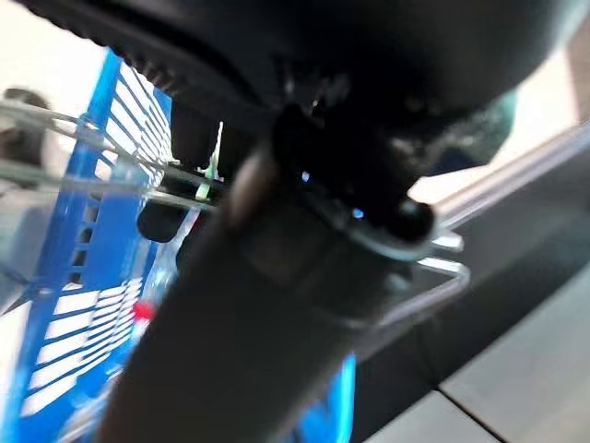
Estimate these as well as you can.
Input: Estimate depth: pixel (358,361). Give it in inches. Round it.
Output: 20in
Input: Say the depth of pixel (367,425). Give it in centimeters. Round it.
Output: 53cm
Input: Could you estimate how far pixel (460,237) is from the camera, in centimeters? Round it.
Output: 54cm
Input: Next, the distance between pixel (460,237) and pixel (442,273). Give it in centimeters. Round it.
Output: 8cm
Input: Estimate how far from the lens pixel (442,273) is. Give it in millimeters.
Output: 543mm
